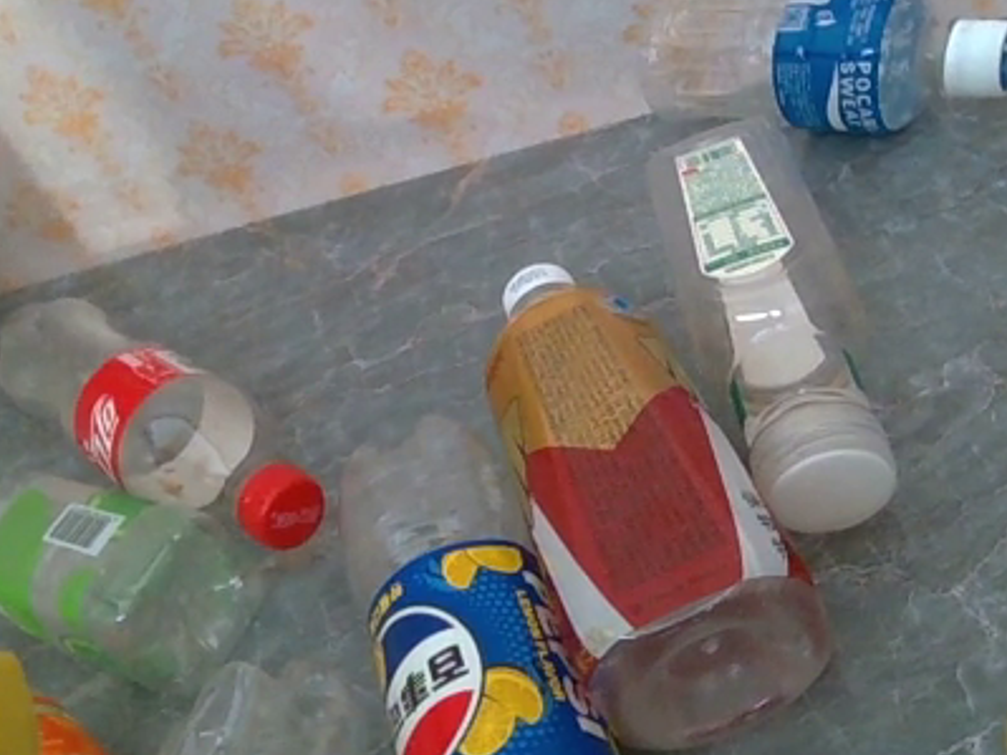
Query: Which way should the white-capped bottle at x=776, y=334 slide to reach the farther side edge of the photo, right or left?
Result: left
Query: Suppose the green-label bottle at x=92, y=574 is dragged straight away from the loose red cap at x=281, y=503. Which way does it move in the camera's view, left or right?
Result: left
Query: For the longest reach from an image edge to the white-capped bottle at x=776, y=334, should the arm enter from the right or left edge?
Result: left
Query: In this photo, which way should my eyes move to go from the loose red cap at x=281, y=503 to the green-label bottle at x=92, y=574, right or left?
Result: left
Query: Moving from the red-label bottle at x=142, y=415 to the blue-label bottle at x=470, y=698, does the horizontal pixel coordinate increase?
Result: yes
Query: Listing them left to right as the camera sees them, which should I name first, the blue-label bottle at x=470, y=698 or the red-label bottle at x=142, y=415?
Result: the red-label bottle
